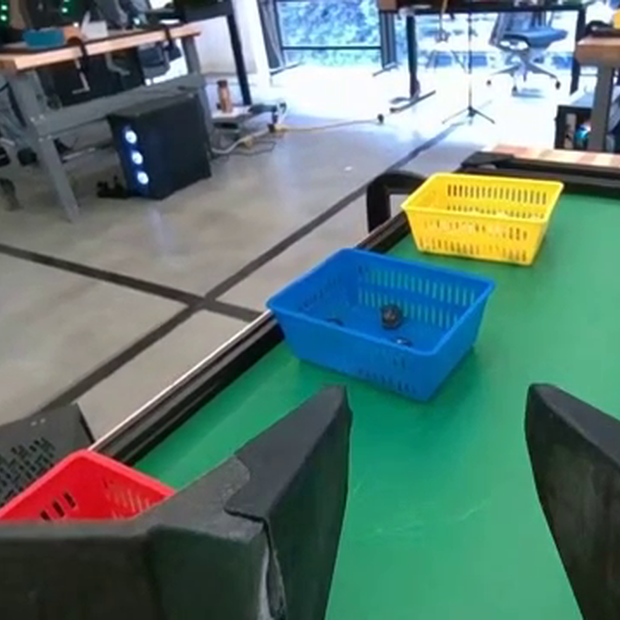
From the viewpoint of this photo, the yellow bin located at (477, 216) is 0.586 m away.
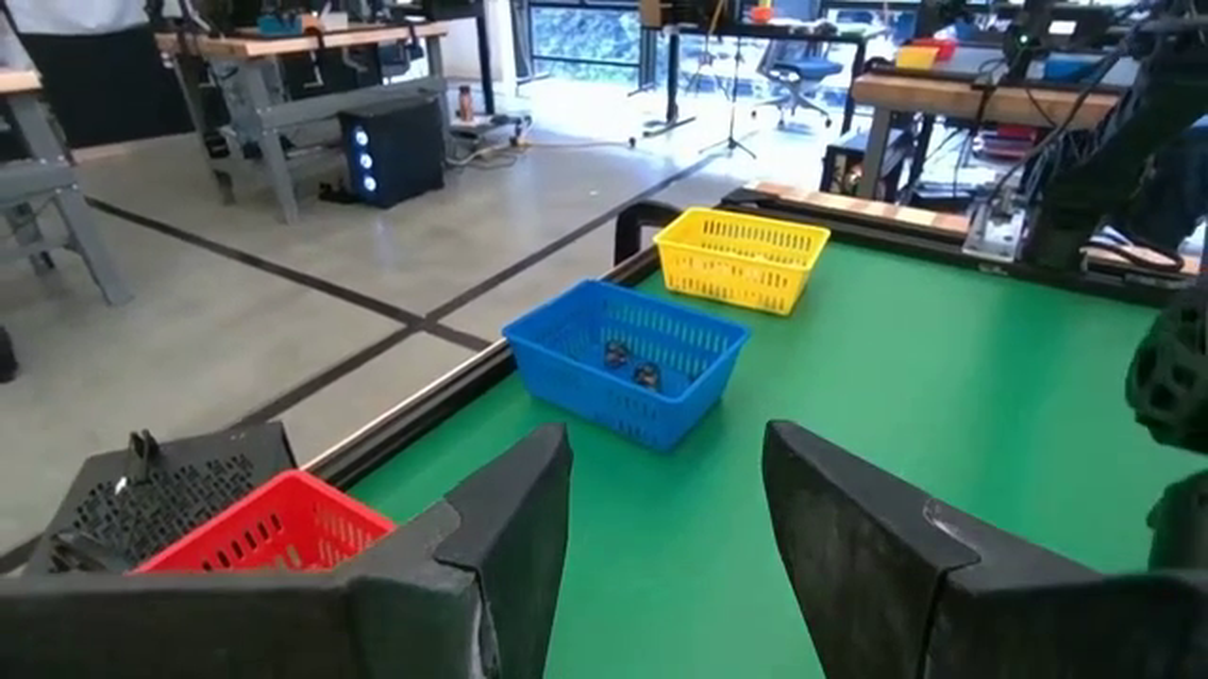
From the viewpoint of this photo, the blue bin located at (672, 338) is 0.515 m away.
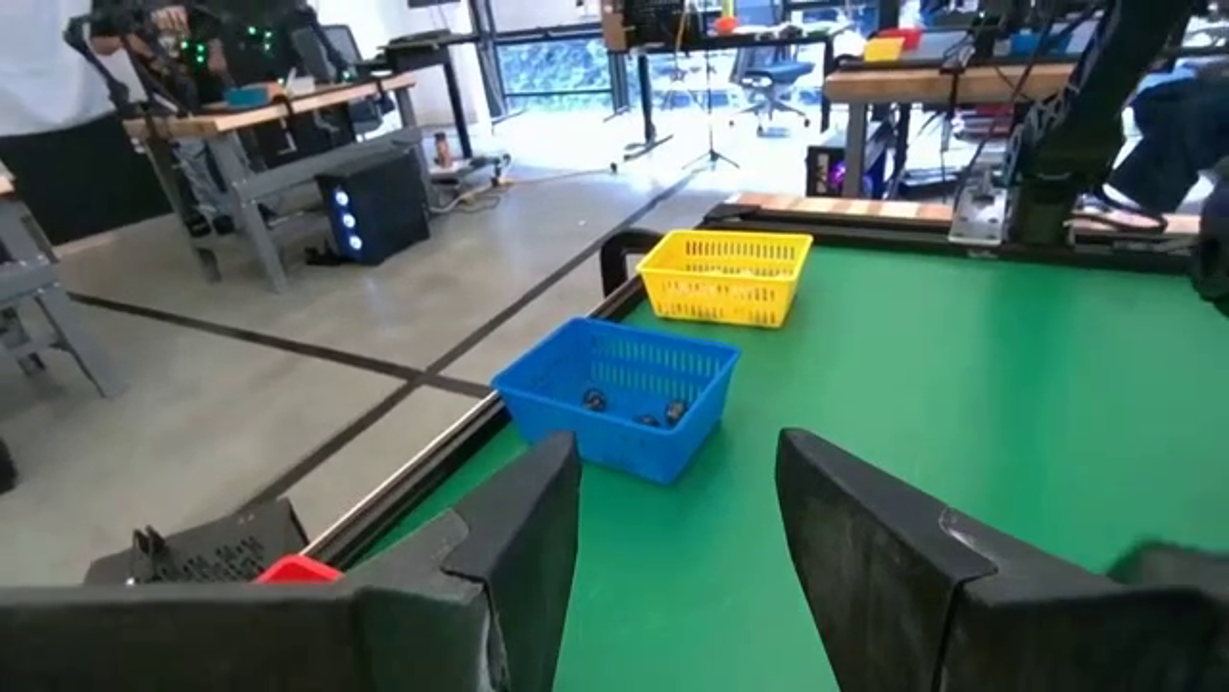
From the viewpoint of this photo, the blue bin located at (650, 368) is 0.528 m away.
